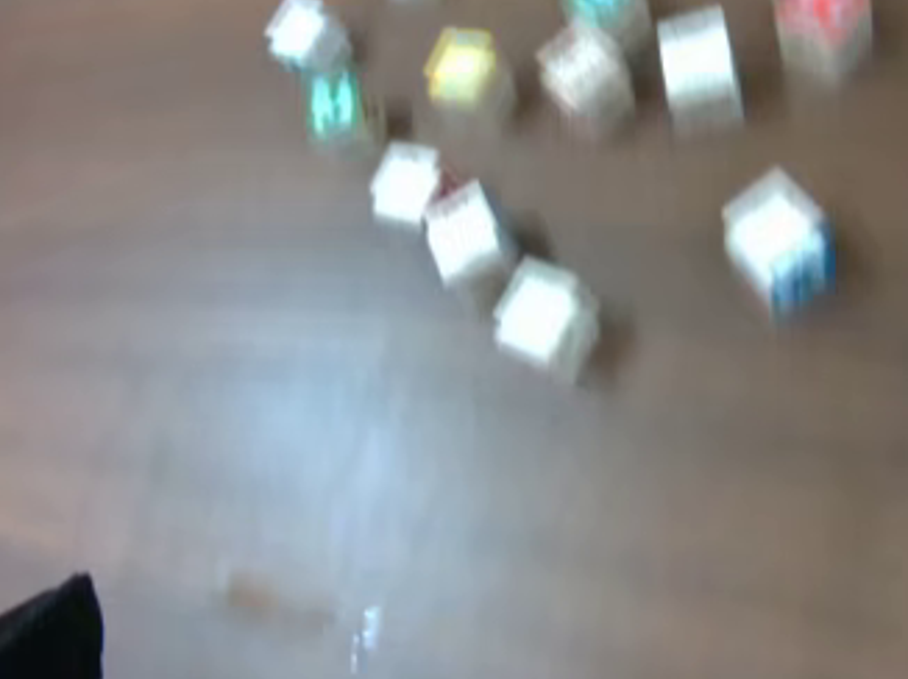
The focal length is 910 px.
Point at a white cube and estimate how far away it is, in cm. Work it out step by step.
Location: (550, 324)
Opposite edges: (503, 295), (595, 341)
Span in the image = √((595 − 503)² + (341 − 295)²) = 103 px
Actual span ≈ 4.5 cm
Depth = focal length × actual span / span in the image = 910 × 4.5 / 103 = 39.8 cm
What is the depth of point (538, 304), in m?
0.384
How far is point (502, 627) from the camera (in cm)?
36.6
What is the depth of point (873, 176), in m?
0.382
